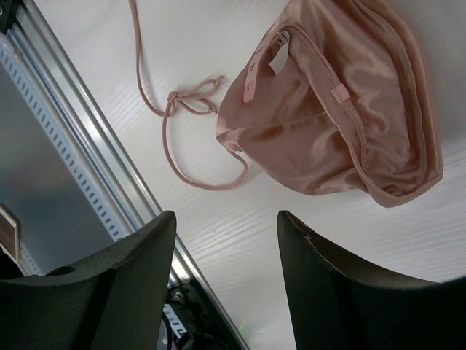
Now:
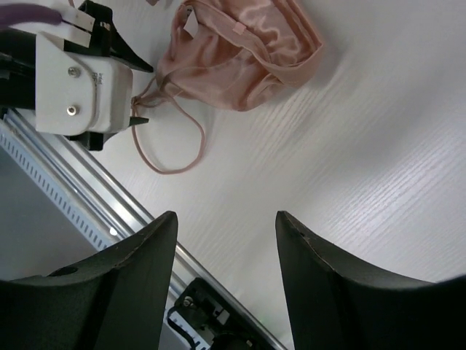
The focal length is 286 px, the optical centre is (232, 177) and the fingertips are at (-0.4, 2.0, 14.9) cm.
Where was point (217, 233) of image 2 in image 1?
[225, 253]
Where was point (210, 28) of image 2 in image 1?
[301, 71]
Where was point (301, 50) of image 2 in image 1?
[407, 161]
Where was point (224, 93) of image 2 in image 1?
[295, 171]
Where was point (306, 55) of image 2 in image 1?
[410, 169]
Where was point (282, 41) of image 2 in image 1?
[388, 137]
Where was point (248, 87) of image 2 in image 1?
[325, 175]
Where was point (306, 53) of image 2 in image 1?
[412, 166]
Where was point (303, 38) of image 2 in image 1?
[416, 144]
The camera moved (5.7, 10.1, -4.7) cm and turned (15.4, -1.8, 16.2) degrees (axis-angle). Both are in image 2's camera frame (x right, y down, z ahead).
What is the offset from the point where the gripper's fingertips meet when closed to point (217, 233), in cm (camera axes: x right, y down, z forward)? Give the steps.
In image 1: (225, 253)
Lens distortion: small
Corrected for the turn = (225, 253) rotated by (-15.4, 1.8, -16.2) degrees = (269, 340)
Disparity in y = 340 − 233 = 107 px
Pixels from centre = 340 − 177 = 163 px
Depth = (focal length × move down − pixels from centre × move ahead) ÷ disparity = (286 × 10.1 − 163 × (-4.7)) ÷ 107 = (2888.6 − (-766.1)) ÷ 107 = 3654.7 ÷ 107 = 34.2 cm
Right of the camera = (x − centre x) × depth ÷ focal length = (217 − 232) × 34.2 ÷ 286 = -1.8 cm
Down from the camera = (y − centre y) × depth ÷ focal length = (233 − 177) × 34.2 ÷ 286 = 6.7 cm
Offset = (right, down, depth) − fingertips = (-1.8, 6.7, 34.2) − (-0.4, 2.0, 14.9) = (-1.4, 4.7, 19.3) cm
Between the fingers? no
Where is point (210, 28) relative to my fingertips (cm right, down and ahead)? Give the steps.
In image 1: (301, 71)
Lens distortion: small
Corrected for the turn = (301, 71) rotated by (-15.4, 1.8, -16.2) degrees = (286, 136)
Disparity in y = 136 − 28 = 108 px
Pixels from centre = 136 − 177 = -41 px
Depth = (focal length × move down − pixels from centre × move ahead) ÷ disparity = (286 × 10.1 − (-41) × (-4.7)) ÷ 108 = (2888.6 − 192.7) ÷ 108 = 2695.9 ÷ 108 = 25.0 cm
Right of the camera = (x − centre x) × depth ÷ focal length = (210 − 232) × 25.0 ÷ 286 = -1.9 cm
Down from the camera = (y − centre y) × depth ÷ focal length = (28 − 177) × 25.0 ÷ 286 = -13.0 cm
Offset = (right, down, depth) − fingertips = (-1.9, -13.0, 25.0) − (-0.4, 2.0, 14.9) = (-1.5, -15.0, 10.1) cm
Between the fingers? no
